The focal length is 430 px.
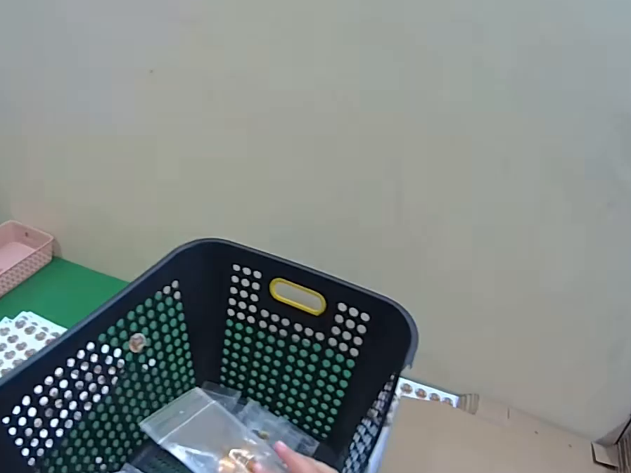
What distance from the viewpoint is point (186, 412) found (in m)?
0.33

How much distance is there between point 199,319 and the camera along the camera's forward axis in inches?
31.21

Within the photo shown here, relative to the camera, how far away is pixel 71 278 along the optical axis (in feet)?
3.73

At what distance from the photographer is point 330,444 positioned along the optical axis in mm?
777

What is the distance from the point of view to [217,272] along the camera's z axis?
2.520ft

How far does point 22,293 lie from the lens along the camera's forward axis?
104.6cm

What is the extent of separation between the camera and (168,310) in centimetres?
72.5

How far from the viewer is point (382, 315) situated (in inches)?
26.47

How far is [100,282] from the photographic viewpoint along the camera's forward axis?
1.15 m
